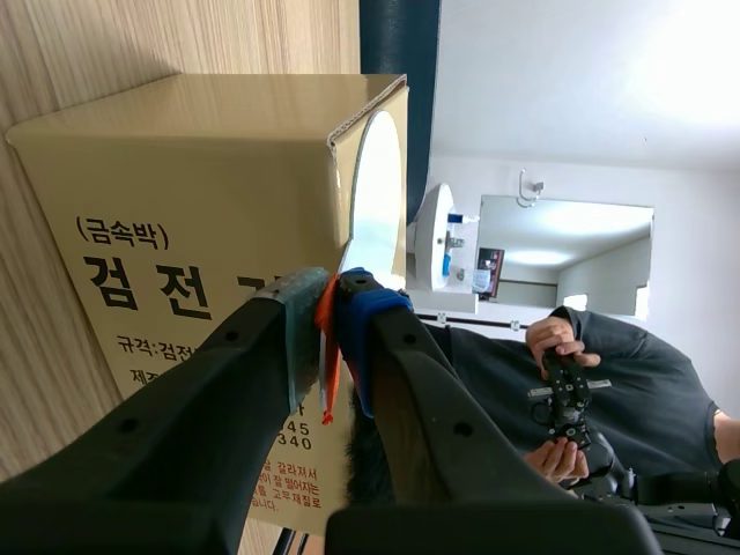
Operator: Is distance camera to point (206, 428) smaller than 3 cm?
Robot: no
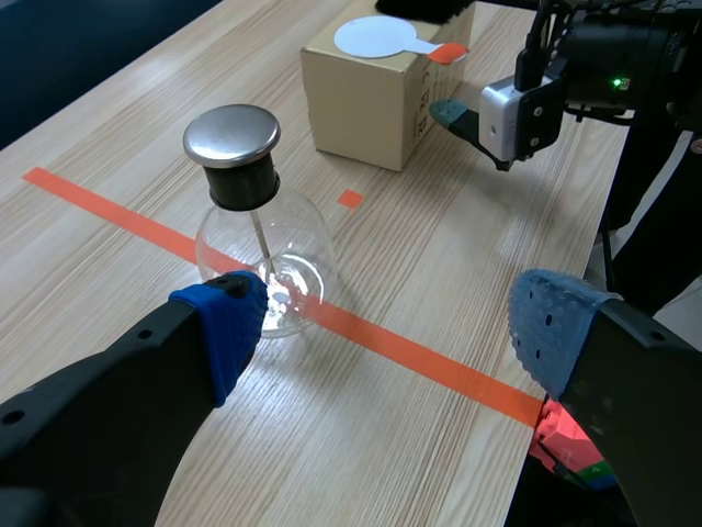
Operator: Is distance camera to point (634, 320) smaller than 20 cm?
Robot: yes
